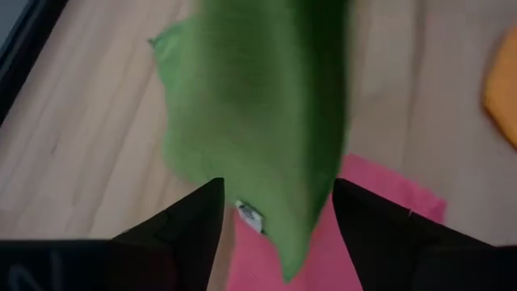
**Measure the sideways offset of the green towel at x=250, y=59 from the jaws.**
Left: 1.8 cm

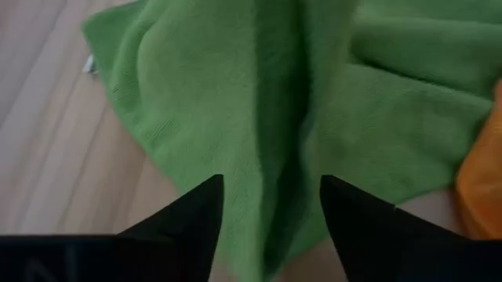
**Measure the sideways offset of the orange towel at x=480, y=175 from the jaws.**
Right: 13.1 cm

